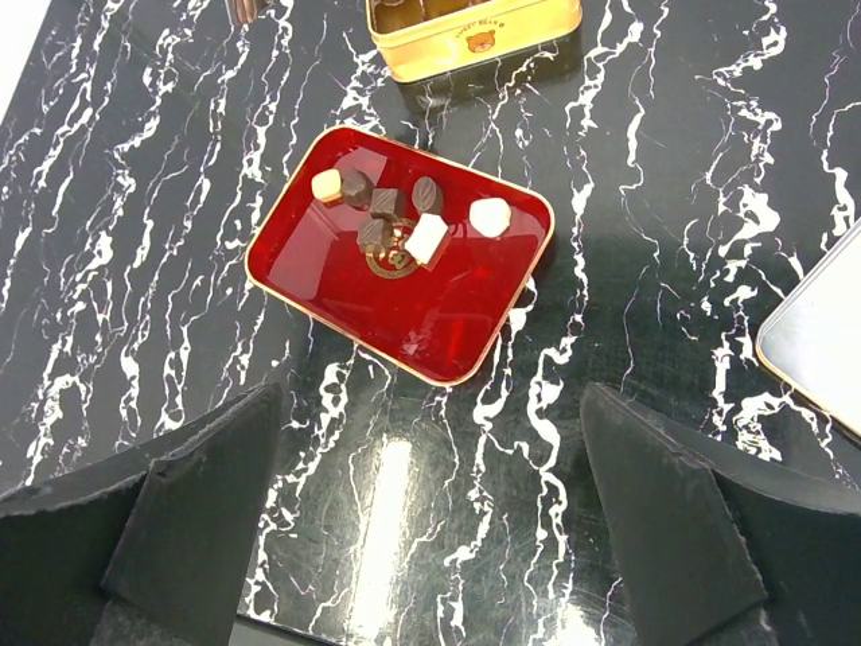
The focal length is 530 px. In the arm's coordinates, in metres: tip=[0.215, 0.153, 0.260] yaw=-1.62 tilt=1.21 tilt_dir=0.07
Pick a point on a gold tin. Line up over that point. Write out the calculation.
Gold tin: at (498, 27)
Spot straight below the gripper: (536, 460)
Offset right in the image: about -0.003 m
Offset up in the image: about 0.357 m
Image right, in the arm's axes = (cos(yaw), sin(yaw)) = (cos(-1.62), sin(-1.62)) = (-0.049, -0.999)
Image up, in the arm's axes = (-sin(yaw), cos(yaw)) = (0.999, -0.049)
Move = offset right * image right + offset up * image up = -0.003 * (-0.049, -0.999) + 0.357 * (0.999, -0.049) = (0.357, -0.014) m
Target = tip + move = (0.215, 0.153) + (0.357, -0.014) = (0.572, 0.139) m
Distance to move = sqrt(0.357^2 + (-0.014)^2) = 0.357 m
Already lined up (within 0.02 m)? 0.357 >= 0.02, so no
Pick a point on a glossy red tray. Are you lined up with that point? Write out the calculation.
Glossy red tray: at (435, 319)
Spot straight below the gripper: (536, 460)
Offset right in the image: about -0.072 m
Offset up in the image: about 0.111 m
Image right, in the arm's axes = (cos(yaw), sin(yaw)) = (cos(-1.62), sin(-1.62)) = (-0.049, -0.999)
Image up, in the arm's axes = (-sin(yaw), cos(yaw)) = (0.999, -0.049)
Move = offset right * image right + offset up * image up = -0.072 * (-0.049, -0.999) + 0.111 * (0.999, -0.049) = (0.114, 0.066) m
Target = tip + move = (0.215, 0.153) + (0.114, 0.066) = (0.329, 0.219) m
Distance to move = sqrt(0.114^2 + 0.066^2) = 0.132 m
Lined up (within 0.02 m)? 0.132 >= 0.02, so no
